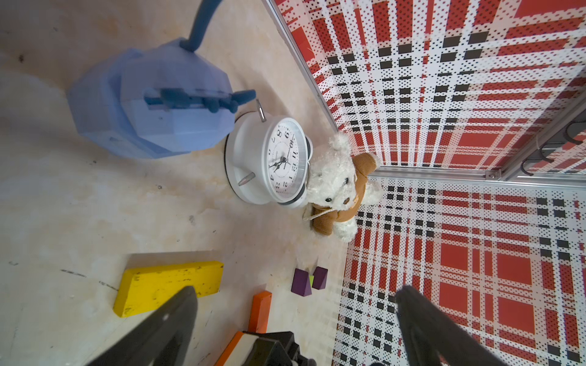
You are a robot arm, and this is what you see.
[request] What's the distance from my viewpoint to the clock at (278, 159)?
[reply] 25.9cm.
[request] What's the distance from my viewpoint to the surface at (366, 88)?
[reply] 47.5cm.
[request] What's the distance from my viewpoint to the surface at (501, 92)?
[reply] 38.9cm.
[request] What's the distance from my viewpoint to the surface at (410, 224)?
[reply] 74.1cm.
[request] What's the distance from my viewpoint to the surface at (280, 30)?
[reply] 33.2cm.
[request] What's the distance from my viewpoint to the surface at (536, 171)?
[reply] 59.4cm.
